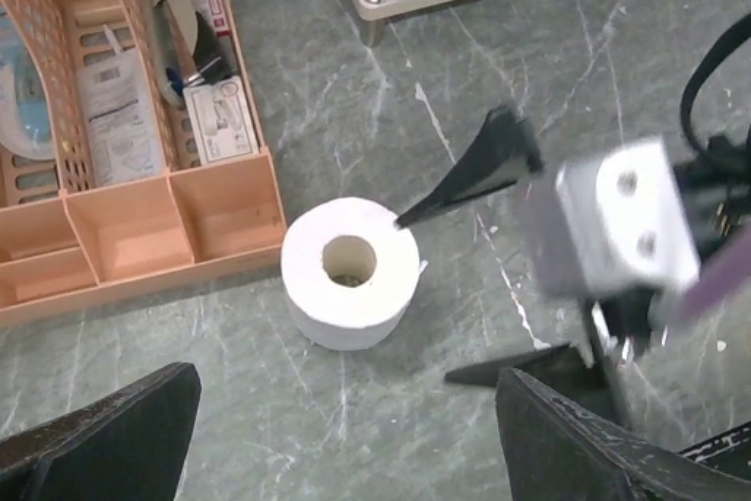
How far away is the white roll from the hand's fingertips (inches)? 12.5
